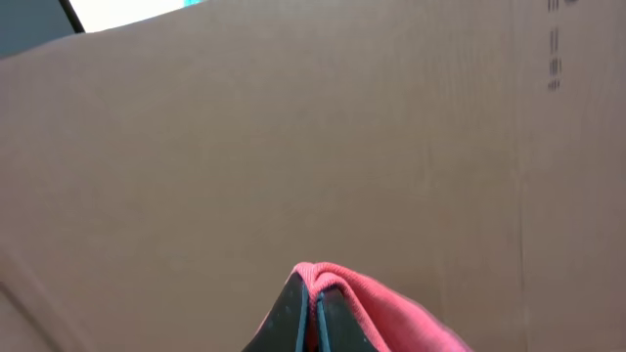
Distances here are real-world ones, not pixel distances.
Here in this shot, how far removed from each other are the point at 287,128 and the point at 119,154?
0.245 metres

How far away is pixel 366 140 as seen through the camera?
43.5 centimetres

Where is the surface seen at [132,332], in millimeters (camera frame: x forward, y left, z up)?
(591, 341, -293)

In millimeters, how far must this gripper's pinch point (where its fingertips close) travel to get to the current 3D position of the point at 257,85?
355

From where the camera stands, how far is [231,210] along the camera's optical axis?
1.584 feet

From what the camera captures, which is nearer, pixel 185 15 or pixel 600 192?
pixel 185 15

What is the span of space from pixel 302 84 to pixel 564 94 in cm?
34.1

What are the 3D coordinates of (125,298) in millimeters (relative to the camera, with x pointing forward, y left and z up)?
(559, 334, -216)

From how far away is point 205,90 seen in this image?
16.21 inches

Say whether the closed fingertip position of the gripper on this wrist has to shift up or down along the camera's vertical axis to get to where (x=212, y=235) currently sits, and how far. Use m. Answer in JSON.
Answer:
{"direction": "down", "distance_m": 0.058}

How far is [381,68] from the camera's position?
0.396m

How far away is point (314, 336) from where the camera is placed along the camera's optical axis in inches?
2.79

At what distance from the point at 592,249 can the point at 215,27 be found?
2.159 ft

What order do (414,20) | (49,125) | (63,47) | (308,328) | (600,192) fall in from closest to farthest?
(308,328)
(414,20)
(63,47)
(49,125)
(600,192)

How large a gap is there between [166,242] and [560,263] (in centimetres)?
64.9

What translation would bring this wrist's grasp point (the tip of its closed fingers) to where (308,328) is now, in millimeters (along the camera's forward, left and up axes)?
(-24, 0, 0)

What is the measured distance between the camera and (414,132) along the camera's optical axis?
1.410ft

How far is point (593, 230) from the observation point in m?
0.497

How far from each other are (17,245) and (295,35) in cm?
56.8

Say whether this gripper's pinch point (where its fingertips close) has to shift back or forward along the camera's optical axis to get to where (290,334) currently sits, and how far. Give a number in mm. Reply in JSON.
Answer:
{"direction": "back", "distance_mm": 35}

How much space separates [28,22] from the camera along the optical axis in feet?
4.067

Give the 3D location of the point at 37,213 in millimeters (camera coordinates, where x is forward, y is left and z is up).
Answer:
(496, 436, -58)

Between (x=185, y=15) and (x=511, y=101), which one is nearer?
(x=185, y=15)

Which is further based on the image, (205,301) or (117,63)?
(205,301)

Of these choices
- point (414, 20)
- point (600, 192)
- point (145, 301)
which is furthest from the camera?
point (145, 301)

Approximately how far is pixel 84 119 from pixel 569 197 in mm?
709

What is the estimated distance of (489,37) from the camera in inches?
14.96
